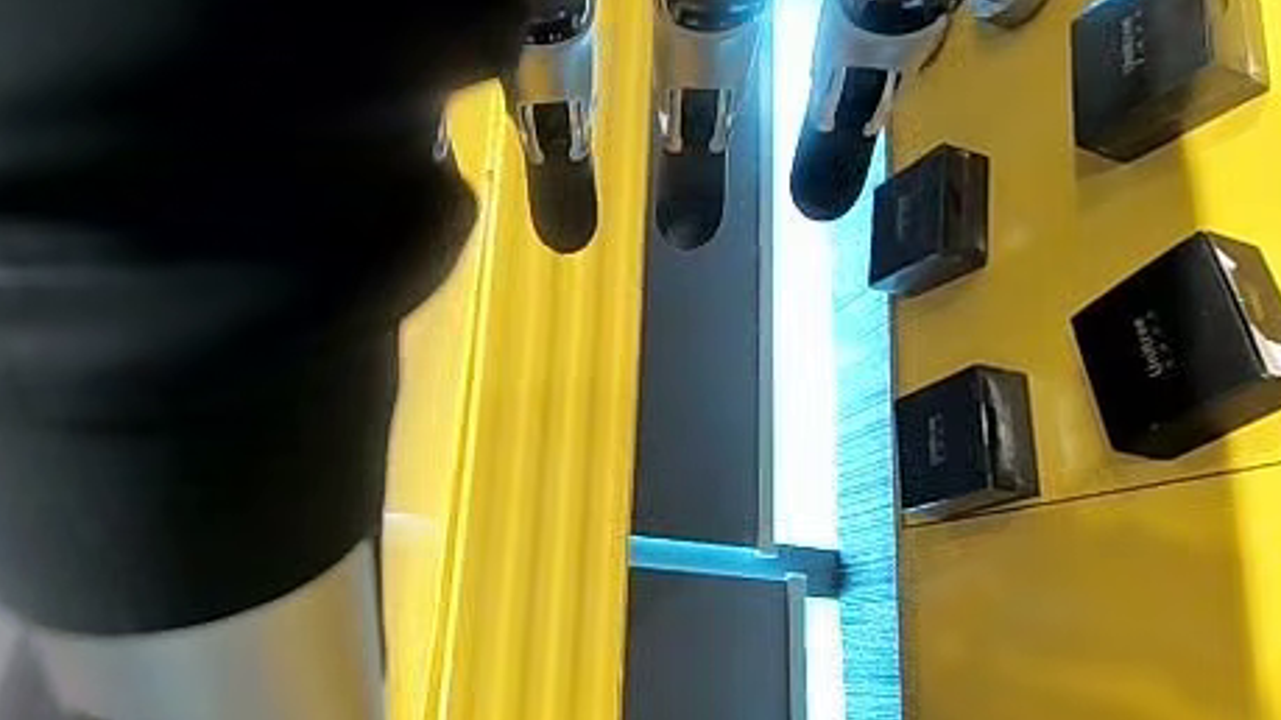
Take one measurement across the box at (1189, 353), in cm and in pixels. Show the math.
Actual size: about 11.1 cm
Endpoints: (1148, 265), (1225, 430)
Size in pixels = sqrt((1225 - 1148)^2 + (430 - 265)^2) = 182 px
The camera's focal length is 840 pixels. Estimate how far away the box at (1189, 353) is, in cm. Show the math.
Depth = focal length * actual size / size in pixels = 840 * 11.1 / 182 = 51.2 cm
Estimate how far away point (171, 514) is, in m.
0.07
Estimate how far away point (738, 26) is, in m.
0.12
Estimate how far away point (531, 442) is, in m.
0.25
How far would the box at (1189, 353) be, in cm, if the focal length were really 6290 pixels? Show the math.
Depth = focal length * actual size / size in pixels = 6290 * 11.1 / 182 = 383.6 cm
